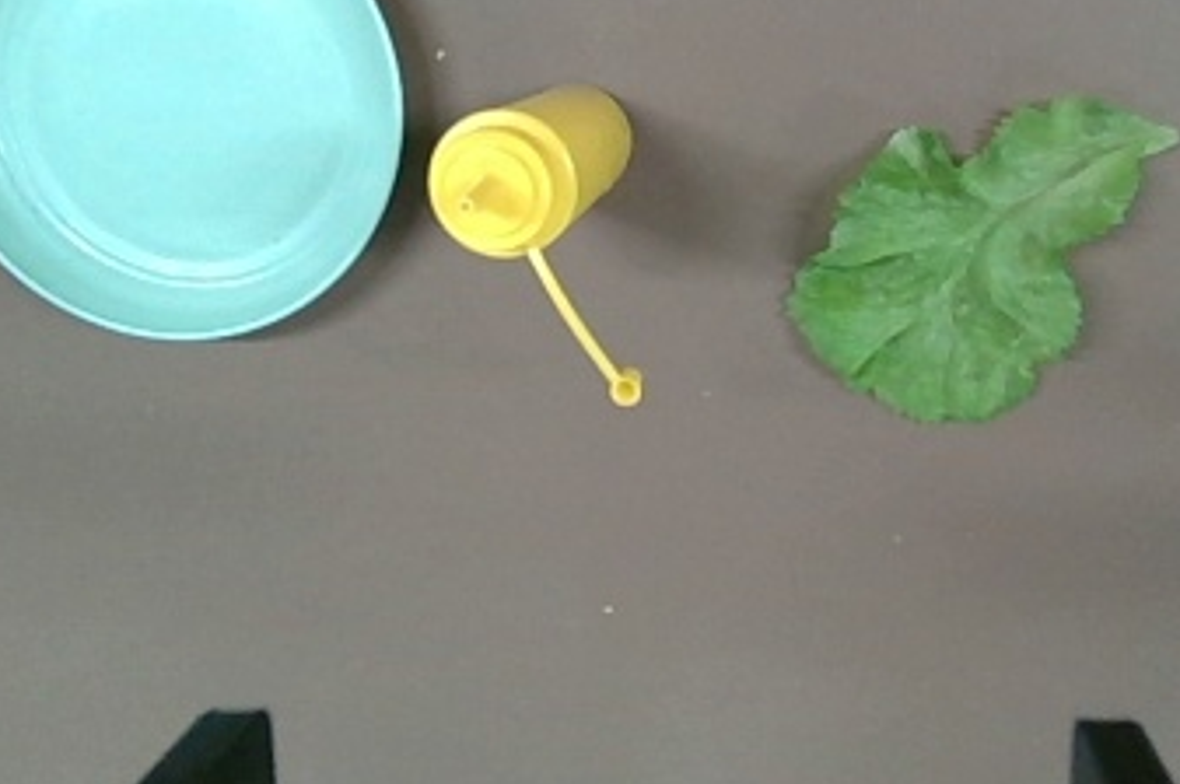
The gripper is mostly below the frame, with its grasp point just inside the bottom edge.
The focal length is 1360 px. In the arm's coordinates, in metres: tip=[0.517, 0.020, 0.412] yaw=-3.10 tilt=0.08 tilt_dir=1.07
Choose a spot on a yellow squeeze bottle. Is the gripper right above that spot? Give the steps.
Yellow squeeze bottle: pixel (523, 180)
Spot straight below the gripper: (779, 220)
Offset right in the picture ≈ -0.074 m
Offset up in the picture ≈ 0.037 m
Picture right, in the arm's axes = (cos(yaw), sin(yaw)) = (cos(-3.10), sin(-3.10)) = (-0.999, -0.042)
Picture up, in the arm's axes = (-sin(yaw), cos(yaw)) = (0.042, -0.999)
Move = offset right × picture right + offset up × picture up = -0.074 × (-0.999, -0.042) + 0.037 × (0.042, -0.999) = (0.075, -0.034) m
Target = tip + move = (0.517, 0.020) + (0.075, -0.034) = (0.592, -0.014) m
Length of the move = √(0.075² + (-0.034)²) = 0.082 m
Lined up (within 0.02 m)? 0.082 ≥ 0.02, so no
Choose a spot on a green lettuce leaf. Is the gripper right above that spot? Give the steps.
Green lettuce leaf: pixel (982, 260)
Spot straight below the gripper: (779, 220)
Offset right in the picture ≈ 0.083 m
Offset up in the picture ≈ -0.015 m
Picture right, in the arm's axes = (cos(yaw), sin(yaw)) = (cos(-3.10), sin(-3.10)) = (-0.999, -0.042)
Picture up, in the arm's axes = (-sin(yaw), cos(yaw)) = (0.042, -0.999)
Move = offset right × picture right + offset up × picture up = 0.083 × (-0.999, -0.042) + (-0.015) × (0.042, -0.999) = (-0.084, 0.011) m
Target = tip + move = (0.517, 0.020) + (-0.084, 0.011) = (0.433, 0.031) m
Length of the move = √((-0.084)² + 0.011²) = 0.085 m
Lined up (within 0.02 m)? 0.085 ≥ 0.02, so no
